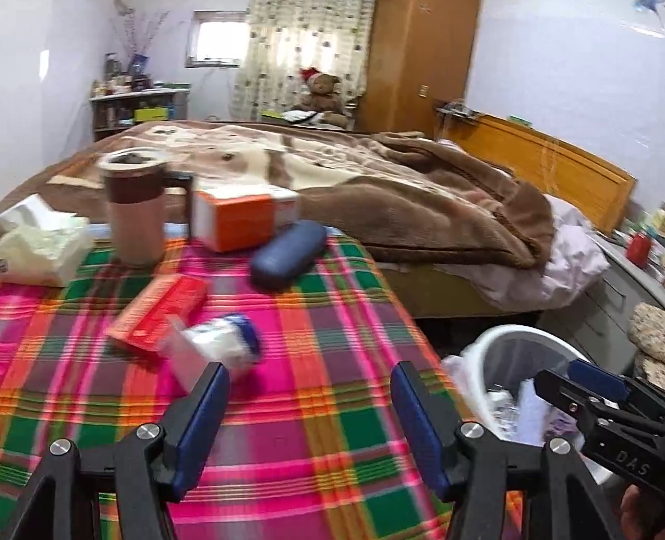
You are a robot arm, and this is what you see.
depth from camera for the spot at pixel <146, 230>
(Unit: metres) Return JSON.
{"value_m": 0.323}
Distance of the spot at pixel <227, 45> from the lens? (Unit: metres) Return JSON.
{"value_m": 2.056}
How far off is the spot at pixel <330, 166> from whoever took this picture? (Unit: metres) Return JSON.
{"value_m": 1.120}
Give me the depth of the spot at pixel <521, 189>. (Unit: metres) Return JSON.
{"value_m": 0.898}
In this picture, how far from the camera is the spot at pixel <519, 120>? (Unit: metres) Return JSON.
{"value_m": 1.442}
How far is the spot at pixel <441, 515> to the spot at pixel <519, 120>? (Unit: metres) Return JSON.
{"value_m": 1.903}
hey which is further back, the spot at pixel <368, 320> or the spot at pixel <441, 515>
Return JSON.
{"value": "spot at pixel <368, 320>"}
